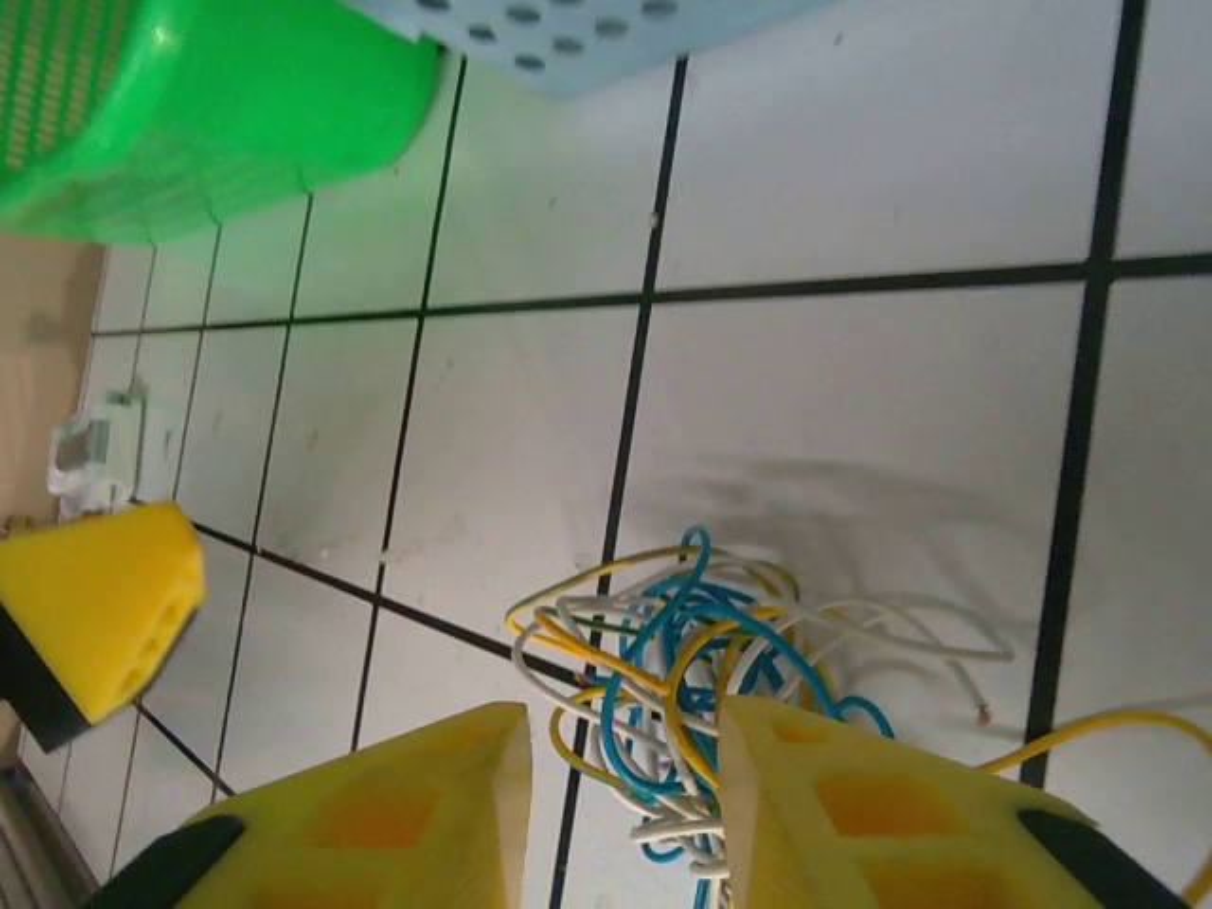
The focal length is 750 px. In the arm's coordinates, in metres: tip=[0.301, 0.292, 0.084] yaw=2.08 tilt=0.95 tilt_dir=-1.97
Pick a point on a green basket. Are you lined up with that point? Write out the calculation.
Green basket: pixel (158, 118)
Where the gripper would land if lowered vertically: (860, 699)
Error right in the picture: about -0.140 m
Error up in the picture: about 0.151 m
Picture right, in the arm's axes = (cos(yaw), sin(yaw)) = (cos(2.08), sin(2.08)) = (-0.487, 0.873)
Picture up, in the arm's axes = (-sin(yaw), cos(yaw)) = (-0.873, -0.487)
Move = error right * picture right + error up * picture up = -0.140 * (-0.487, 0.873) + 0.151 * (-0.873, -0.487) = (-0.064, -0.196) m
Goal = tip + move = (0.301, 0.292) + (-0.064, -0.196) = (0.237, 0.096) m
Length of the move = sqrt((-0.064)^2 + (-0.196)^2) = 0.206 m
Lined up (within 0.02 m)? 0.206 >= 0.02, so no
